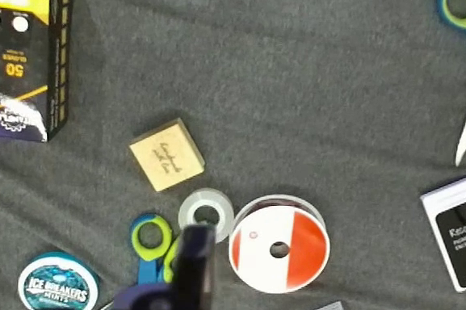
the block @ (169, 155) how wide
5.5 cm
